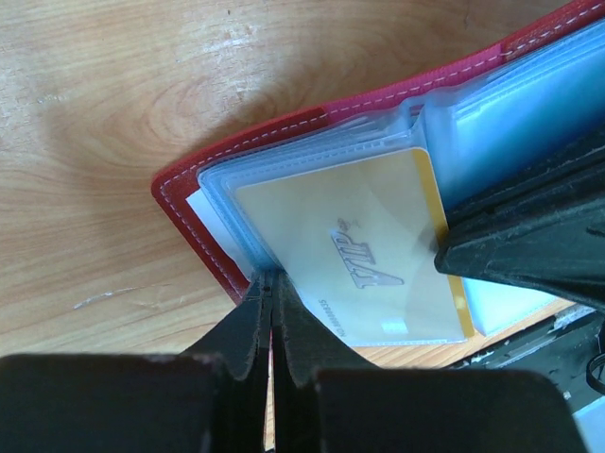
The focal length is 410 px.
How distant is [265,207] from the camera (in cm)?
12.4

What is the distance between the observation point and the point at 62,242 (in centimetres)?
11.7

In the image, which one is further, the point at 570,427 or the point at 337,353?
the point at 337,353

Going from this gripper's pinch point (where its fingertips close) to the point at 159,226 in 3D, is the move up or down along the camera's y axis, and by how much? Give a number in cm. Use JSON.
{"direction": "up", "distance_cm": 1.9}

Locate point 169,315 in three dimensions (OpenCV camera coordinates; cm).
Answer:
(-4.8, 3.2, 14.3)

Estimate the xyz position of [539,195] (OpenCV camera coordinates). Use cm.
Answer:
(5.7, -0.7, 10.3)

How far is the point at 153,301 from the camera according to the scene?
0.453ft

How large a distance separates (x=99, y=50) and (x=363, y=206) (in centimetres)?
8.1

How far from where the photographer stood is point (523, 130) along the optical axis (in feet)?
0.338

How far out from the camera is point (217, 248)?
5.35 inches

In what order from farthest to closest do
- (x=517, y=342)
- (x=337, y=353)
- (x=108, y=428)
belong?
(x=517, y=342)
(x=337, y=353)
(x=108, y=428)

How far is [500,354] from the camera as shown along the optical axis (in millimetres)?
250

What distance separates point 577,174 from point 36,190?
5.45 inches

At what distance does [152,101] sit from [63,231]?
0.153ft

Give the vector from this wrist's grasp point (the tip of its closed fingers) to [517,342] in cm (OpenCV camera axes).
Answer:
(14.0, 5.1, 10.3)

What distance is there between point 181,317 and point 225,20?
9.9 centimetres

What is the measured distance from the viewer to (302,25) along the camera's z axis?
0.120m

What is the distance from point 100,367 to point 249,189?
92mm

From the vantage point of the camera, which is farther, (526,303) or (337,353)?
(526,303)

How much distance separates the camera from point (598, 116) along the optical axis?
0.337 feet

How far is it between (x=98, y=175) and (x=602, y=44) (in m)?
0.128

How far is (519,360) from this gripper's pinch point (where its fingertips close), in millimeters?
196

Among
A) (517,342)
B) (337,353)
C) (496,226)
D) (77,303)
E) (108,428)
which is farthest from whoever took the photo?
(517,342)

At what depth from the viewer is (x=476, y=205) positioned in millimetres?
112

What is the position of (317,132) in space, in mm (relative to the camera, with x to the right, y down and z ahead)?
(4, -26, 115)

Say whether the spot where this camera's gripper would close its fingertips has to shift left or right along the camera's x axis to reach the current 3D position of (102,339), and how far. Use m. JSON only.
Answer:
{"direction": "left", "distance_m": 0.058}
